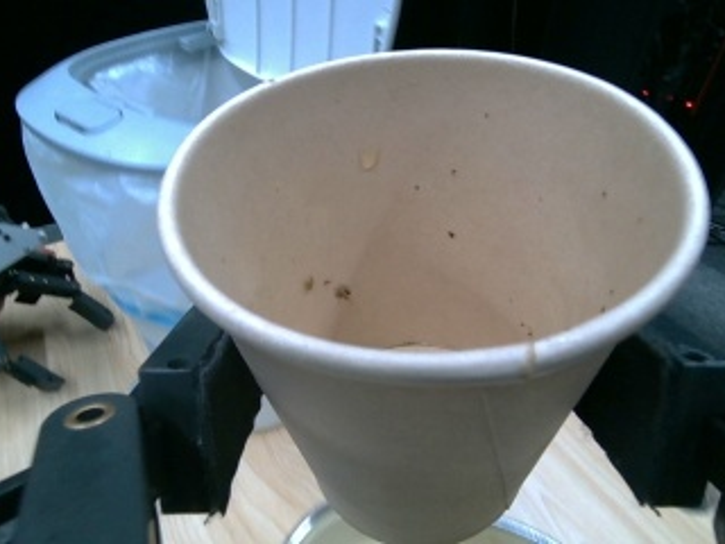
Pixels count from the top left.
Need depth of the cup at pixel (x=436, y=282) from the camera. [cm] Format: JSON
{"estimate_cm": 13.5}

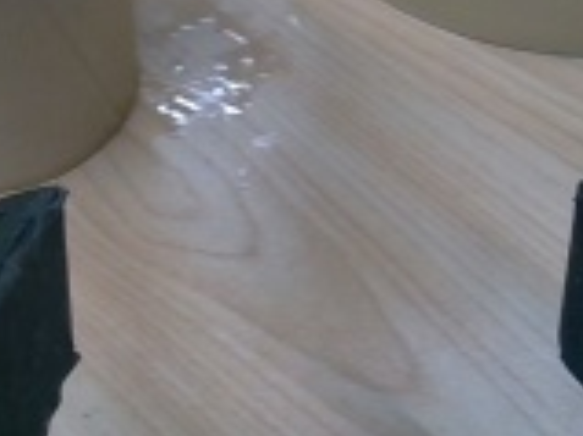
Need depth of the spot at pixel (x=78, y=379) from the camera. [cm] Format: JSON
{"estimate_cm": 13.2}

